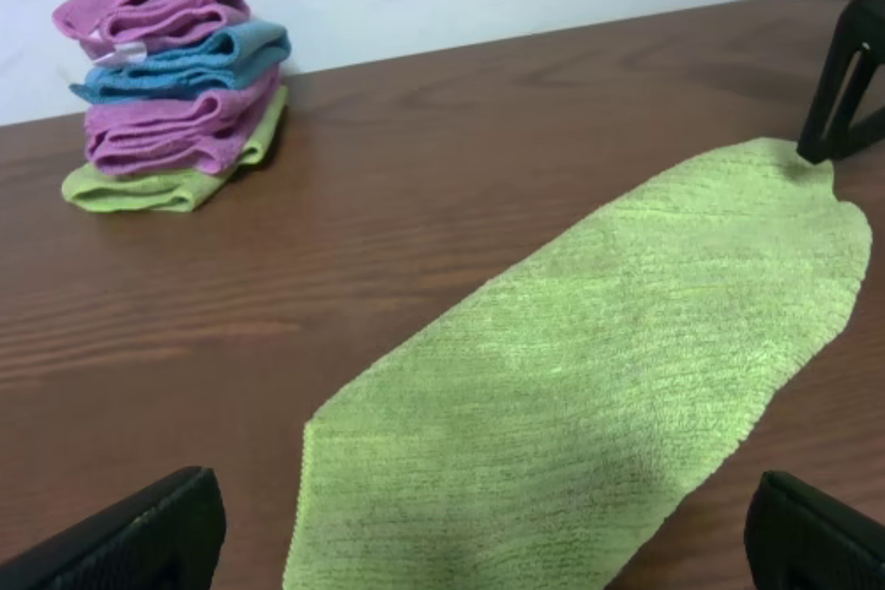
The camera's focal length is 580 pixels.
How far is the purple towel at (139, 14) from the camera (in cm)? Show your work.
True size ≈ 13.4 cm
Opposite edges: (56, 23), (245, 4)
Size in the image = √((245 - 56)² + (23 - 4)²) = 190 px
Distance = focal length × true size / size in the image = 580 × 13.4 / 190 = 40.9 cm
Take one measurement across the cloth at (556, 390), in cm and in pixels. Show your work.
True size ≈ 14.4 cm
Opposite edges: (482, 286), (656, 529)
Size in the image = √((656 - 482)² + (529 - 286)²) = 299 px
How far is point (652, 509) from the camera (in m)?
0.226
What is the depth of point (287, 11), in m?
0.546
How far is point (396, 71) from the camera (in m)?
0.554
